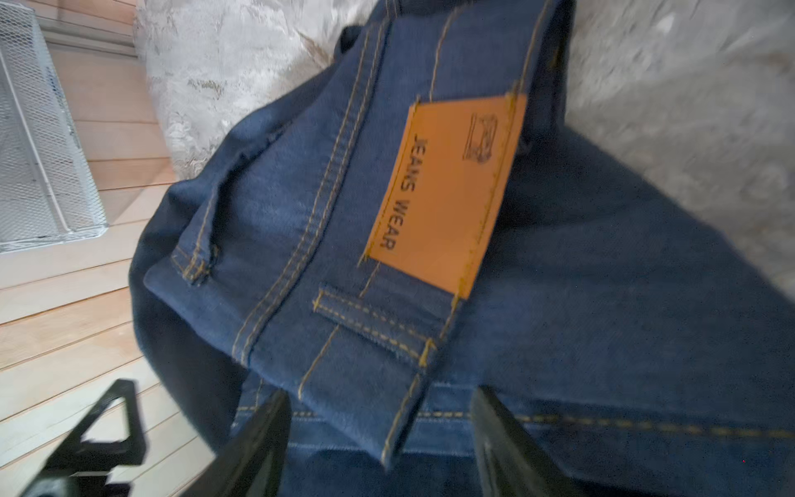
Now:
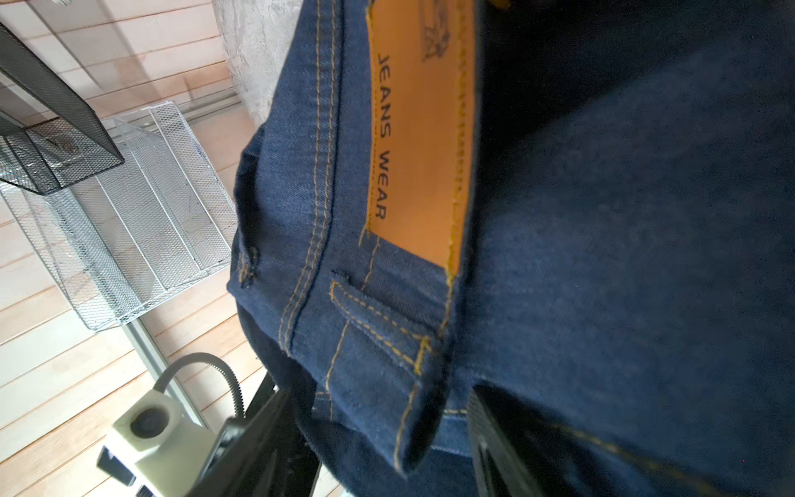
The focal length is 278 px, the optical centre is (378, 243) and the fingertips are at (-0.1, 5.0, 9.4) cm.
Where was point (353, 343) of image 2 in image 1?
[345, 345]
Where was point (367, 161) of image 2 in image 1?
[376, 201]
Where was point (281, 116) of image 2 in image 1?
[300, 137]
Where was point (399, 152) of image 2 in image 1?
[421, 205]
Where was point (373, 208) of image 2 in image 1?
[378, 238]
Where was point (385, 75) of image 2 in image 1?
[419, 151]
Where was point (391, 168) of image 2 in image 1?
[409, 214]
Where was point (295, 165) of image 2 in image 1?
[298, 181]
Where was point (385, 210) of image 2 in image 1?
[394, 243]
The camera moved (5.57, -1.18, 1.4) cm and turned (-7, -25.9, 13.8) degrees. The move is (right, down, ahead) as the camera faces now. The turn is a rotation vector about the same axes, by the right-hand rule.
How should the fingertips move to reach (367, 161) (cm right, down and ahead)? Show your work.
Match in image 1: (376, 201)
Lens distortion: small
Corrected for the turn = (376, 201) rotated by (7, 25.9, -13.8) degrees = (495, 145)
Parallax in x = 495 - 367 = 128 px
Pixels from centre = 495 - 378 = 117 px
Depth = (focal length × move right - pixels from centre × move ahead) / parallax = (278 × 5.57 - 117 × 1.4) / 128 = (1548.46 - 163.8) / 128 = 1384.66 / 128 = 10.8 cm
Right of the camera ≈ -0.5 cm
Down from the camera ≈ -3.0 cm
From the fingertips = (right, down, depth) - fingertips = (-0.5, -3.0, 10.8) - (-0.1, 5.0, 9.4) = (-0.4, -8.0, 1.4) cm
Between the fingers? no
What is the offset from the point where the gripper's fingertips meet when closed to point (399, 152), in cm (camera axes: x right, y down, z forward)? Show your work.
Match in image 1: (421, 205)
Lens distortion: small
Corrected for the turn = (421, 205) rotated by (7, 25.9, -13.8) degrees = (554, 129)
Parallax in x = 554 - 399 = 155 px
Pixels from centre = 554 - 378 = 176 px
Depth = (focal length × move right - pixels from centre × move ahead) / parallax = (278 × 5.57 - 176 × 1.4) / 155 = (1548.46 - 246.4) / 155 = 1302.06 / 155 = 8.4 cm
Right of the camera ≈ 0.6 cm
Down from the camera ≈ -2.6 cm
From the fingertips = (right, down, depth) - fingertips = (0.6, -2.6, 8.4) - (-0.1, 5.0, 9.4) = (0.7, -7.6, -1.0) cm
Between the fingers? no
